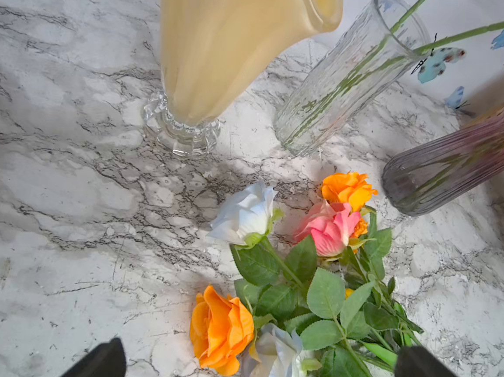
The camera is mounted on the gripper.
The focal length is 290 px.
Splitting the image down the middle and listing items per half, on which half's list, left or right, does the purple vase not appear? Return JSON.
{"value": "left"}
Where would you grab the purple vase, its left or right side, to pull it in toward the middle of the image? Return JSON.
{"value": "left"}
